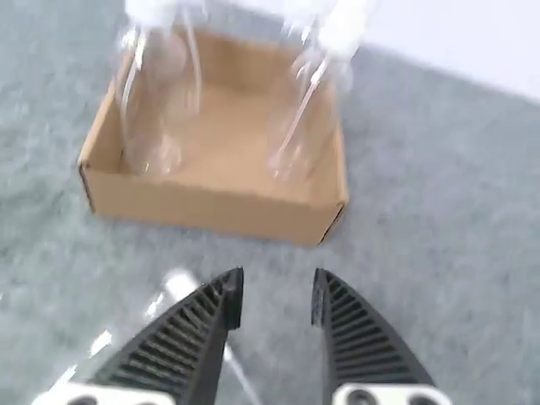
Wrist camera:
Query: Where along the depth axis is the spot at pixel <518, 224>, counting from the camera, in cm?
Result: 37.8
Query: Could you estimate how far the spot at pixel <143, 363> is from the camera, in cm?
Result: 8.5
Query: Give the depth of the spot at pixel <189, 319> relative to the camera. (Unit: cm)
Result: 10.2
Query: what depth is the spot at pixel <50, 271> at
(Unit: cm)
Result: 24.6
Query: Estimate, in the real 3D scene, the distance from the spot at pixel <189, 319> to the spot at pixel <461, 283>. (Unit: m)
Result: 0.284
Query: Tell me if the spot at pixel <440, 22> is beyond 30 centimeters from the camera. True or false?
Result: true
